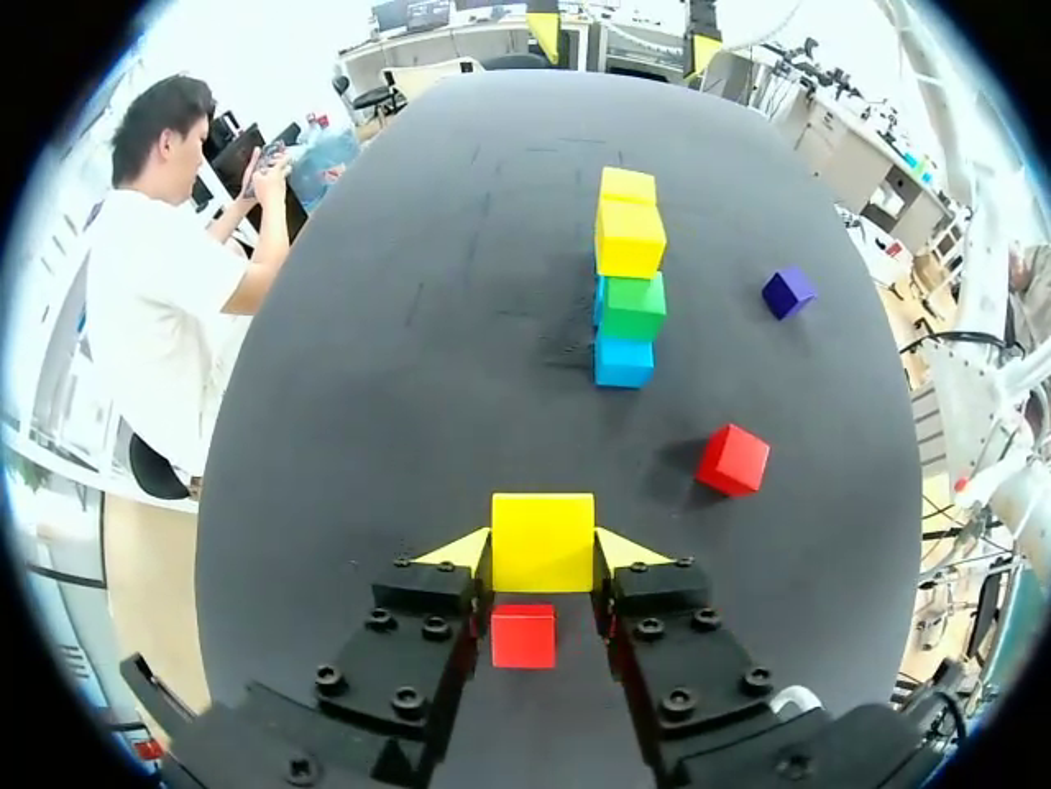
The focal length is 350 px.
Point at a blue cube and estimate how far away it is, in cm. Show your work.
Location: (621, 360)
Opposite edges: (595, 361), (652, 361)
Span in the image = 652 - 595 = 57 px
Real span ~ 3.3 cm
Depth = focal length * real span / span in the image = 350 * 3.3 / 57 = 20.3 cm
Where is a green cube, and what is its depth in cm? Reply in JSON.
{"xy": [633, 304], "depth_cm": 16.5}
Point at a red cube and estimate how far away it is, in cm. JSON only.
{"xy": [734, 456], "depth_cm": 16.8}
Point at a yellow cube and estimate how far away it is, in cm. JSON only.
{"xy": [542, 530], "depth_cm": 9.8}
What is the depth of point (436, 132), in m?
0.344
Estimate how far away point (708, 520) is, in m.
0.184
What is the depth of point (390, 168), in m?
0.314
